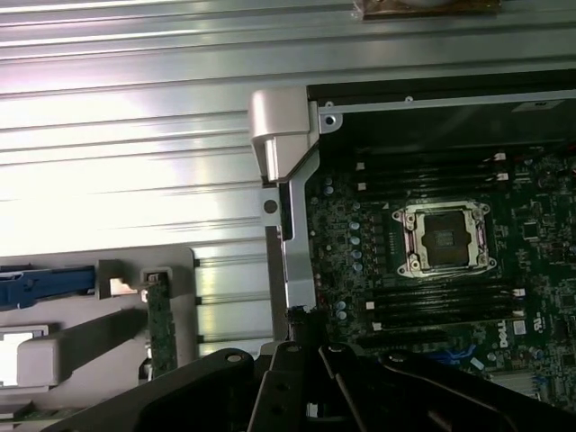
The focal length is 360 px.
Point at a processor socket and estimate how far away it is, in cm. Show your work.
Pixel: (445, 233)
Edge pixels: (405, 242), (485, 235)
Apparent size = √((485 − 405)² + (242 − 235)²) = 80 px
Actual size ≈ 8.2 cm
Depth = focal length × actual size ÷ apparent size = 360 × 8.2 ÷ 80 = 36.9 cm
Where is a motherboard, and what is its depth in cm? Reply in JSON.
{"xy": [443, 254], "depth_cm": 35.7}
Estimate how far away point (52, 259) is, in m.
0.374
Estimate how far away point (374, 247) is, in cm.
35.4
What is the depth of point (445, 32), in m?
0.399
